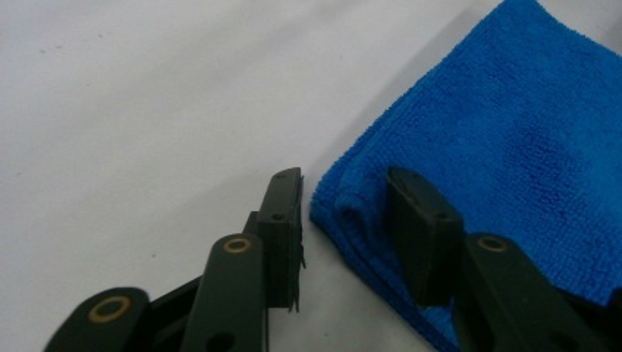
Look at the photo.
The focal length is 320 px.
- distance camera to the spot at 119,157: 4.5 inches
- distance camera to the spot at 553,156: 4.4 inches
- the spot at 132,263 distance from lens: 4.0 inches
